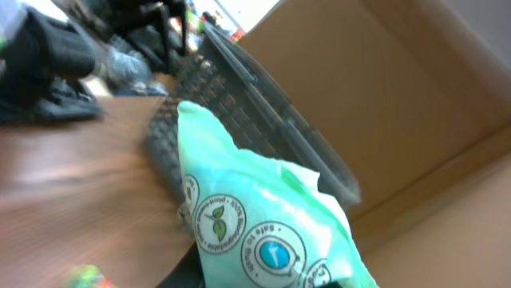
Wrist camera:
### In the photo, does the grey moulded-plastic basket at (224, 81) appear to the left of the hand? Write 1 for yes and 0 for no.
1

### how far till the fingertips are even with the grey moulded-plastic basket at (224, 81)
383 millimetres

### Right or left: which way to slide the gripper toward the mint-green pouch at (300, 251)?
Right

